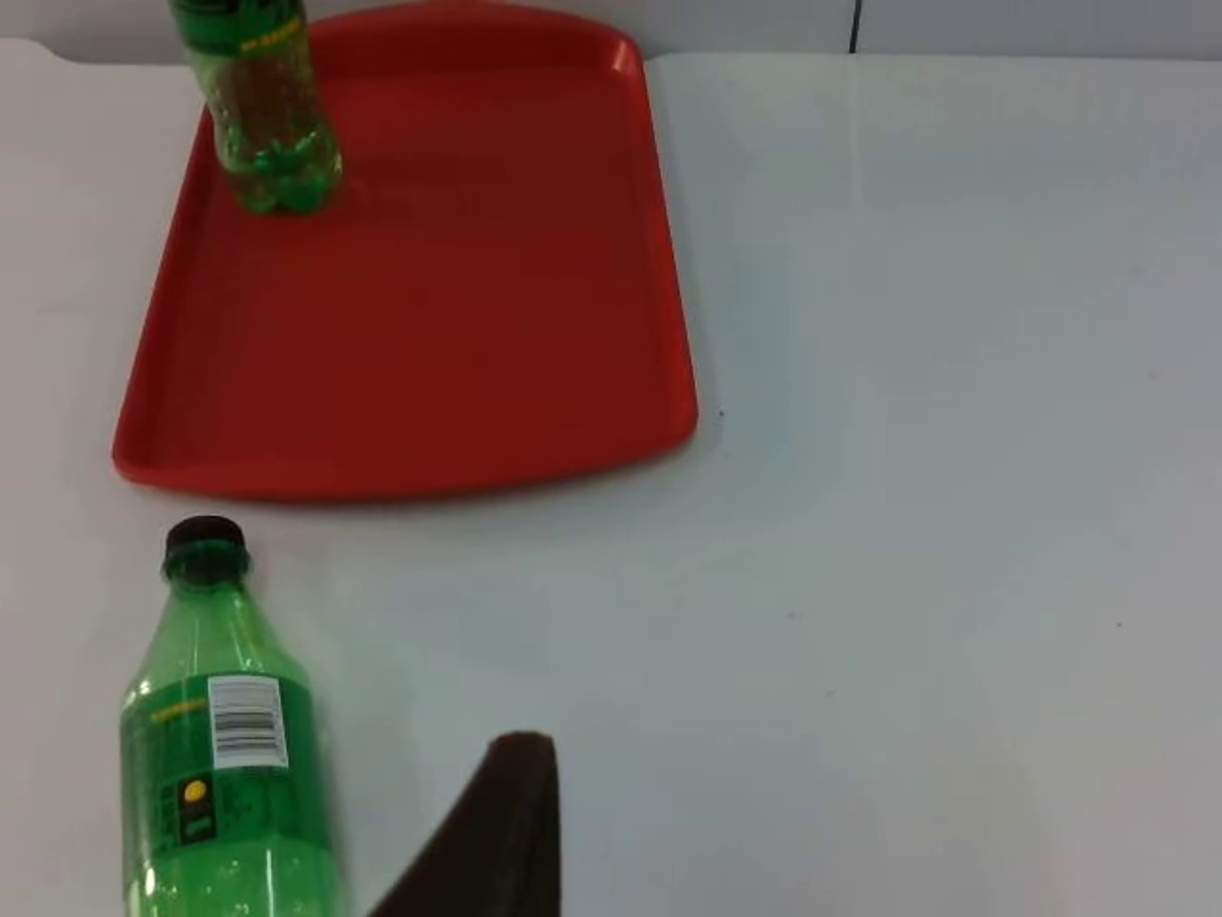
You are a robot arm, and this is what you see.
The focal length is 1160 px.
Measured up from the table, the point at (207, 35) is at 10.5 cm.
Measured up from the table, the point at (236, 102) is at 6.7 cm.
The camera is 38.6 cm above the table.
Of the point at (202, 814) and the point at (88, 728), the point at (202, 814) is higher.
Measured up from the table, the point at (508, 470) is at 1.6 cm.
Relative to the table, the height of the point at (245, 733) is 4.8 cm.
